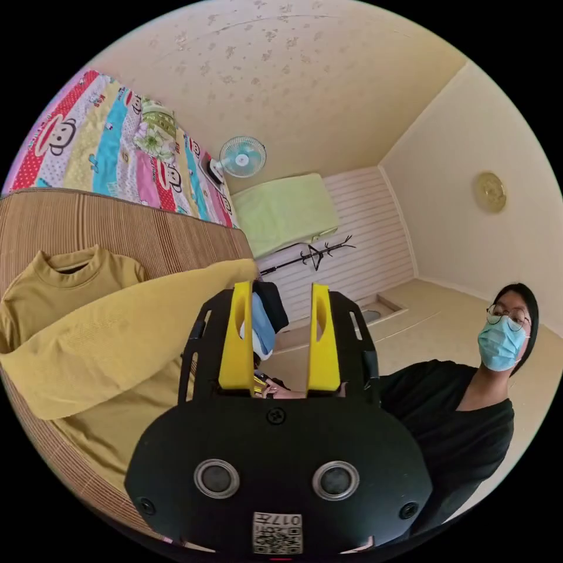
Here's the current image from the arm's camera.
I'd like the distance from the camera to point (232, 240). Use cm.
112.6 centimeters

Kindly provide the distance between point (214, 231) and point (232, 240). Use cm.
22.6 centimeters

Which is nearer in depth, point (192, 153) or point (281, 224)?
Point (192, 153)

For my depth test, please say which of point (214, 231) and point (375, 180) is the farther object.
Point (375, 180)

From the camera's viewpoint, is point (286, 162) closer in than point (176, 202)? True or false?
False

